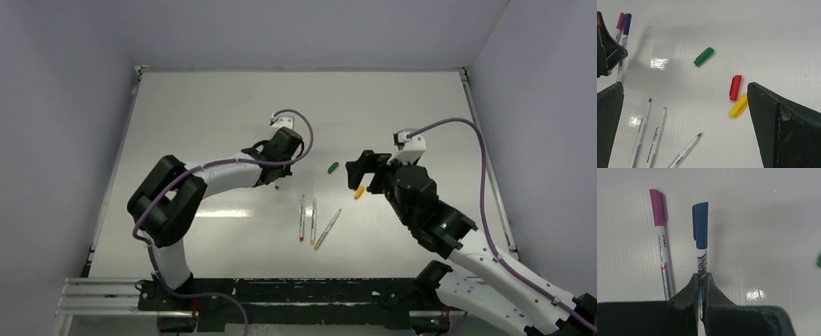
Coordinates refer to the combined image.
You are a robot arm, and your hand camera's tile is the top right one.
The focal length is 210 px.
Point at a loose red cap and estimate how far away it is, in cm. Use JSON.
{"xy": [735, 87], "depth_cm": 33.7}
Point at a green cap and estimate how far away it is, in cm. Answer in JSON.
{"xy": [703, 56], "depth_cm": 37.3}
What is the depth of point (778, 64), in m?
0.337
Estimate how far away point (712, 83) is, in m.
0.360
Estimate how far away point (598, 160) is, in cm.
10.7
